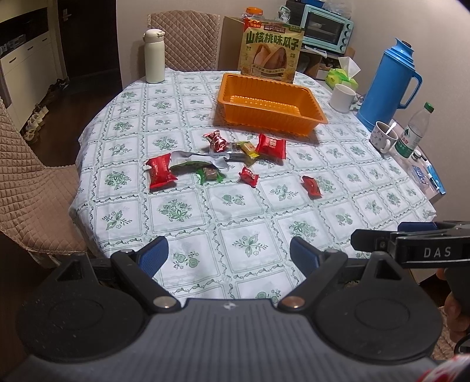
- Hey, how wide's the big red packet? A rough figure will do. Reply in plain English.
- 0.04 metres, roughly.
- Find the distance between the blue thermos and the camera. A rough figure will do. Reply in plain English.
- Roughly 0.53 metres from the viewpoint.
- What distance separates the white flask from the camera? A rough figure will do. Reply in plain English.
- The depth is 0.58 metres.
- How far off is the empty orange tray located at x=305, y=94 from the seed bag located at x=271, y=48? A rough figure will do. Reply in plain English.
- Approximately 0.19 metres.
- Find the distance between the small red candy and the camera. A rough figure will do. Reply in plain English.
- 0.41 metres or so.
